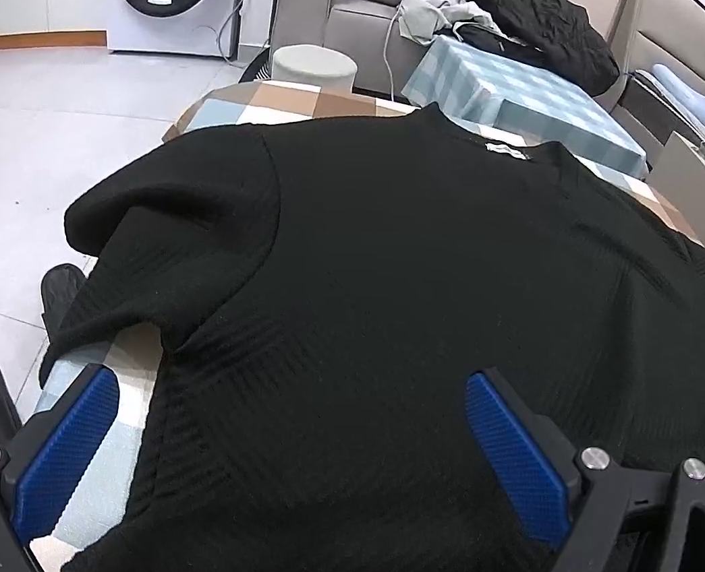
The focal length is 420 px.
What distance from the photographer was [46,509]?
0.206 feet

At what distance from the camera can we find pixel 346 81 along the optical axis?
154.4 centimetres

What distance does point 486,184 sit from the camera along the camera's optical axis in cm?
44.2

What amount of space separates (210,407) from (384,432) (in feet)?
0.318

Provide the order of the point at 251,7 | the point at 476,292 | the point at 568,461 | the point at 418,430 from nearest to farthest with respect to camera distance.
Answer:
the point at 568,461, the point at 418,430, the point at 476,292, the point at 251,7

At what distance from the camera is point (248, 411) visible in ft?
0.695

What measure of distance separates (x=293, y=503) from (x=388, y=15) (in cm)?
187.7

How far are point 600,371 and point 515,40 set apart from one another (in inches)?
76.61

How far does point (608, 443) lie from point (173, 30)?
237.6cm

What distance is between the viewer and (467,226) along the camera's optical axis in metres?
0.377

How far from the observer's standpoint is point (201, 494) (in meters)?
0.173

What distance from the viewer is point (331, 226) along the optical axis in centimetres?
32.8

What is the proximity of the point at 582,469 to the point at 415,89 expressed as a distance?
70.59 inches

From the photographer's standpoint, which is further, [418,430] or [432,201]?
[432,201]

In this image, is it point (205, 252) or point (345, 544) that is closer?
point (345, 544)

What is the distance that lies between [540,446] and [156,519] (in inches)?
6.53

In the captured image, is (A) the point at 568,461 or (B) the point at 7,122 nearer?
(A) the point at 568,461

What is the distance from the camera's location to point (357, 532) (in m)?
0.176

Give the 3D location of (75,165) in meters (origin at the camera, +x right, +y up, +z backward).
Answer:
(-0.954, 0.410, -1.165)

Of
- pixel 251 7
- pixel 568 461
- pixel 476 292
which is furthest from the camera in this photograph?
pixel 251 7

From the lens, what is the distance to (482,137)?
21.53 inches

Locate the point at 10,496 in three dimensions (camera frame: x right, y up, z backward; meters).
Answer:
(-0.065, -0.045, -0.054)

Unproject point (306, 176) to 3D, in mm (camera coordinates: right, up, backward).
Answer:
(-40, 98, -362)
